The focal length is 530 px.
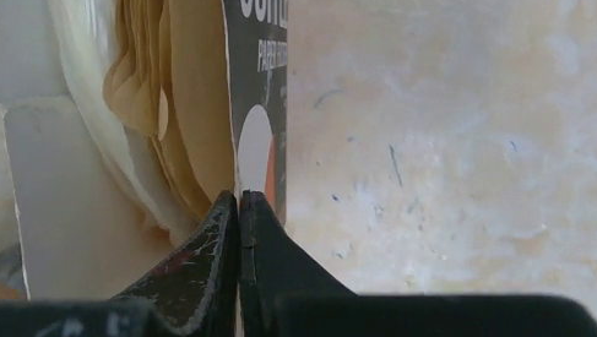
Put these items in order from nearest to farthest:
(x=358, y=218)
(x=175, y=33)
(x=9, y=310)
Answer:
(x=9, y=310) < (x=175, y=33) < (x=358, y=218)

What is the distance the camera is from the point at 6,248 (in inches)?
12.53

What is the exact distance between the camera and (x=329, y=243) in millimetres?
317

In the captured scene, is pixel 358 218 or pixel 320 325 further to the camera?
pixel 358 218

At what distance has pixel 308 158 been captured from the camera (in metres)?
0.31

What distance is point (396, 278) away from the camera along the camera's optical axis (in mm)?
320

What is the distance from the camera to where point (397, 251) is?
0.32 meters

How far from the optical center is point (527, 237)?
0.32 meters

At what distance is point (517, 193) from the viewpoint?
311 mm

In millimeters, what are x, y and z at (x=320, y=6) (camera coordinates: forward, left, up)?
(292, -12, 90)

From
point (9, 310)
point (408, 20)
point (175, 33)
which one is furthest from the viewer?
point (408, 20)

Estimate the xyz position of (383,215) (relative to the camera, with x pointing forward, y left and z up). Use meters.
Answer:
(0.313, -0.048, -0.026)

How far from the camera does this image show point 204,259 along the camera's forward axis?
9.4 centimetres

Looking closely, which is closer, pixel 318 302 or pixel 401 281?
pixel 318 302

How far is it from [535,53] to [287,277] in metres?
0.26

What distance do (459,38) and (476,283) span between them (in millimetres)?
141

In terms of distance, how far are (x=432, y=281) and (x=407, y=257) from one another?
20 millimetres

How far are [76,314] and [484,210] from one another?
30.4 centimetres

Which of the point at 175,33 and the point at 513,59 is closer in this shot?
the point at 175,33

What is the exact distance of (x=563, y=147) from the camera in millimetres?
306

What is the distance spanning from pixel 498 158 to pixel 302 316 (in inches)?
11.57

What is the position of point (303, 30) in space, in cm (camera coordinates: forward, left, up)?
(29.3, -0.2, 7.8)

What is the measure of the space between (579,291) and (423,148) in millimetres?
122
